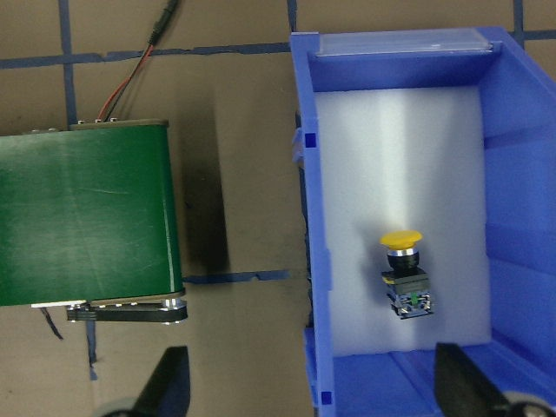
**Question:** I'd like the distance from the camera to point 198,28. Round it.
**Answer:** Approx. 16 in.

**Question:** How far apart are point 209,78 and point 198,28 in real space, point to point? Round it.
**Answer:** Approx. 2 in.

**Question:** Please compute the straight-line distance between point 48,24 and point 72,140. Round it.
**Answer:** Approx. 6 in.

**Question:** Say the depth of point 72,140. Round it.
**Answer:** Approx. 14 in.

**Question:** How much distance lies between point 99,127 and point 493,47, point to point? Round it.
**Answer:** Approx. 14 in.

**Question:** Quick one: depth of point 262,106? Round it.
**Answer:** Approx. 17 in.

